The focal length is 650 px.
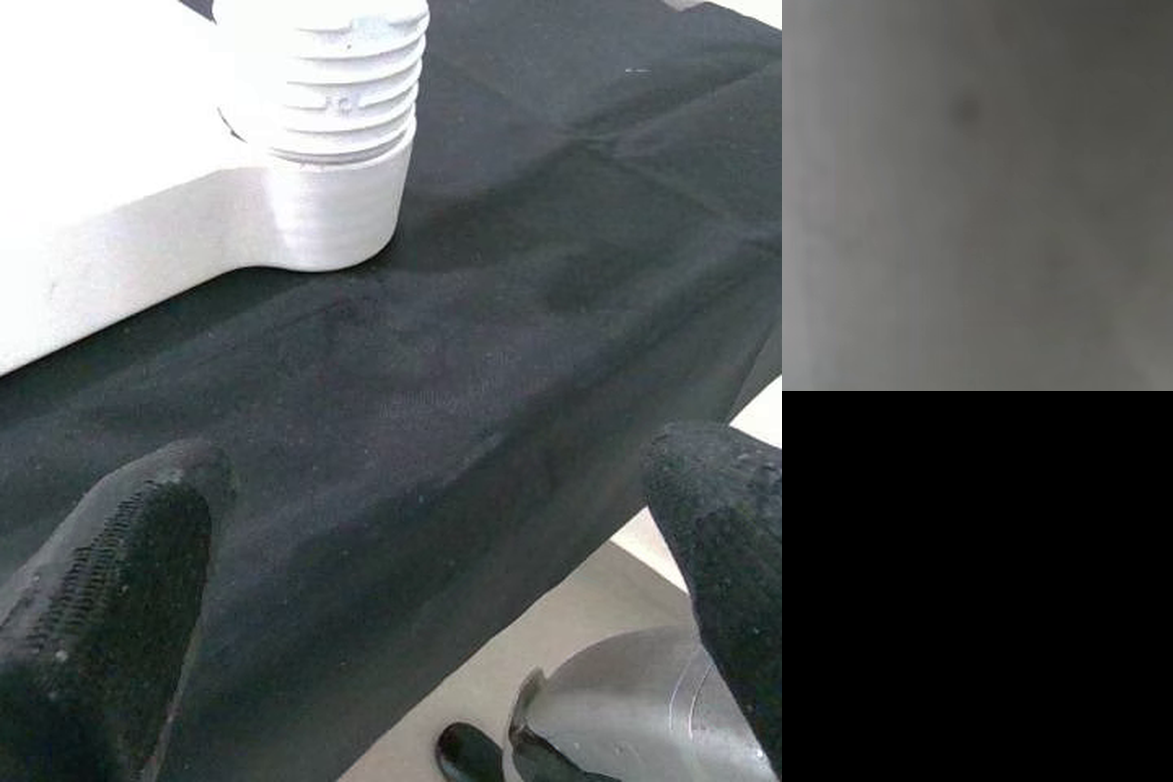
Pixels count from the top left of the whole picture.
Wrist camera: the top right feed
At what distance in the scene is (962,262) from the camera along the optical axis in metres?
0.053

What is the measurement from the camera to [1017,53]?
0.150ft

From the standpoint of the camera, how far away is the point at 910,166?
0.049 metres

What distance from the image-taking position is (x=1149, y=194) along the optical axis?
0.053 m

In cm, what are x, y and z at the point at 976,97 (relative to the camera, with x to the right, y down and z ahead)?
(0.0, -0.7, 4.7)

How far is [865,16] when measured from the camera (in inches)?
1.73

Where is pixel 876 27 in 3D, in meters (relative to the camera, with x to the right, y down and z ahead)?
(-0.007, -0.012, 0.044)

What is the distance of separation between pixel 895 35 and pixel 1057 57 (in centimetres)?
1.1

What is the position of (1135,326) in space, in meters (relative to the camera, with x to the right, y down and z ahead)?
(0.013, 0.011, 0.059)

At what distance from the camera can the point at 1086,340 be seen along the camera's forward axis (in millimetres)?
58

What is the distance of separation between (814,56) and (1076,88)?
1.9 centimetres

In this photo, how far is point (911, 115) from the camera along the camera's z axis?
4.7 centimetres

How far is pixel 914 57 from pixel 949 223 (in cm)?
1.3

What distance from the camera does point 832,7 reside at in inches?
1.72

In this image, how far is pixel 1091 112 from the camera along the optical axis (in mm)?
48
